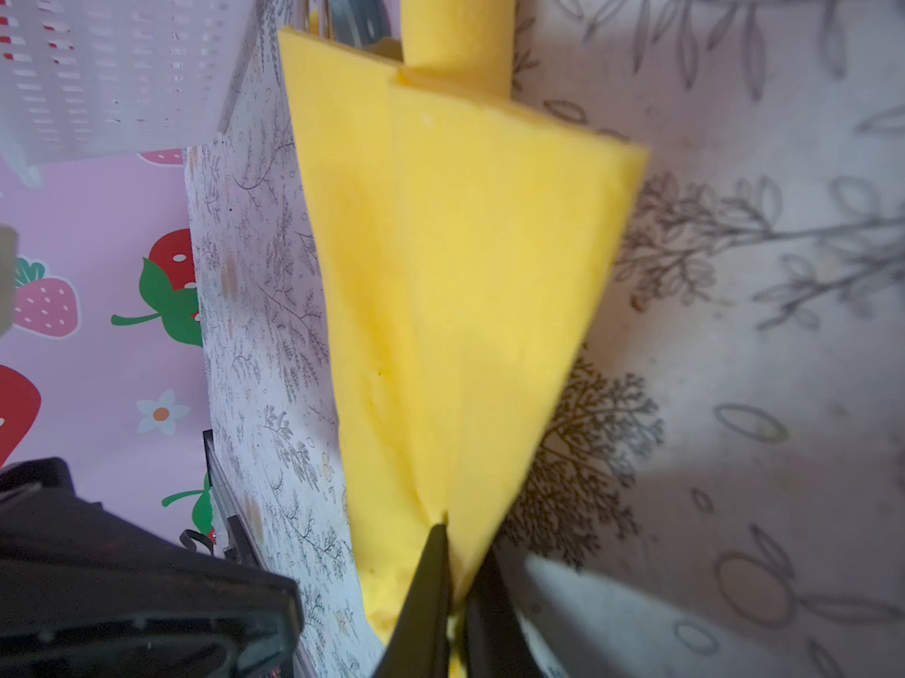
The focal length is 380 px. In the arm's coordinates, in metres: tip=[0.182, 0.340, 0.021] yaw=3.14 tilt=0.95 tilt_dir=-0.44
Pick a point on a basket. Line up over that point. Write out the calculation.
Basket: at (85, 78)
Going straight down, the gripper lands at: (479, 534)
Offset right in the picture ≈ -0.193 m
Offset up in the picture ≈ 0.153 m
Picture right, in the arm's axes = (cos(yaw), sin(yaw)) = (cos(3.14), sin(3.14)) = (-1.000, 0.002)
Picture up, in the arm's axes = (-sin(yaw), cos(yaw)) = (-0.002, -1.000)
Move = offset right * picture right + offset up * picture up = -0.193 * (-1.000, 0.002) + 0.153 * (-0.002, -1.000) = (0.193, -0.153) m
Target = tip + move = (0.182, 0.340) + (0.193, -0.153) = (0.375, 0.187) m
Length of the move = sqrt(0.193^2 + (-0.153)^2) = 0.246 m
Lined up before moving (within 0.02 m)? 0.246 >= 0.02, so no
